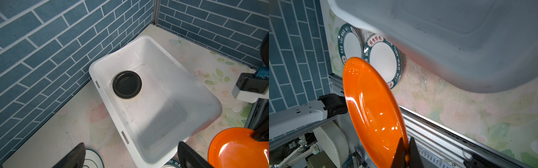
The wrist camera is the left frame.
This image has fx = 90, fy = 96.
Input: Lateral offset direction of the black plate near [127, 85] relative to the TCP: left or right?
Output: Left
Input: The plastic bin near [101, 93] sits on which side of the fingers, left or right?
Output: Left
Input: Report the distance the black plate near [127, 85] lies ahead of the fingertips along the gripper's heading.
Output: Approximately 39.3 centimeters
